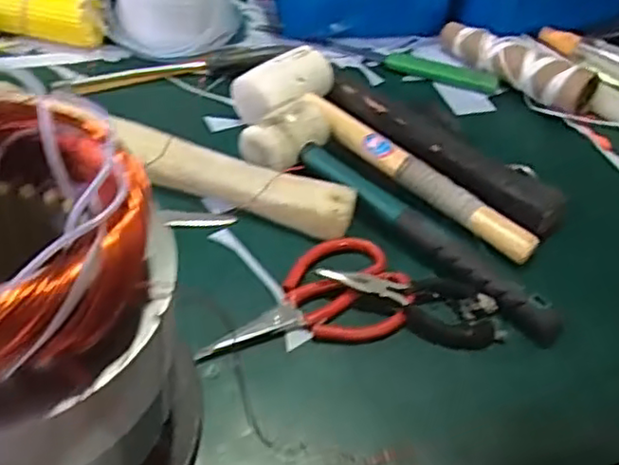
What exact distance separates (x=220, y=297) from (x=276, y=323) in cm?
4.7

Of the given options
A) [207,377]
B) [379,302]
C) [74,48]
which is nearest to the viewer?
[207,377]

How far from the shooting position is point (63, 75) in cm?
66.0

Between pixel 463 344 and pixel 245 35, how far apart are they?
17.02 inches

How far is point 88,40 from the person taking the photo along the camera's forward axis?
66.0cm

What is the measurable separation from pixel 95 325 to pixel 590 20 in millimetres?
689

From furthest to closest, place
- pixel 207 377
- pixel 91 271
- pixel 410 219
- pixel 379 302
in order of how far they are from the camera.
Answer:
pixel 410 219
pixel 379 302
pixel 207 377
pixel 91 271

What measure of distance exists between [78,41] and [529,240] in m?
0.476

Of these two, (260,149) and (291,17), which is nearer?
(260,149)

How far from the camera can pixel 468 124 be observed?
2.348ft

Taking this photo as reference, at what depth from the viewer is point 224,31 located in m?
0.687

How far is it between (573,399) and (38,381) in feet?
1.114

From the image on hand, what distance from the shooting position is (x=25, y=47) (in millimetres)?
664

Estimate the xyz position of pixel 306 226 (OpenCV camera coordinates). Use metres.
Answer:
(-0.002, -0.005, 0.497)

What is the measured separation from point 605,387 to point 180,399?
28.3 centimetres

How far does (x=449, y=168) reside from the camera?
0.560 metres

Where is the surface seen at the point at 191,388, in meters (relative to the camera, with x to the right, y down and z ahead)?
(-0.073, 0.097, 0.407)

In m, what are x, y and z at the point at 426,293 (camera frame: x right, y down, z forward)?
(0.084, 0.044, 0.468)

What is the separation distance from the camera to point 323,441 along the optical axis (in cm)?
40.2

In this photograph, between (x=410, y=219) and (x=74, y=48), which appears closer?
(x=410, y=219)

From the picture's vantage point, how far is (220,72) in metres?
0.648

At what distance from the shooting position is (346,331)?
45.3cm

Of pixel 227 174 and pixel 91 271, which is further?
pixel 227 174
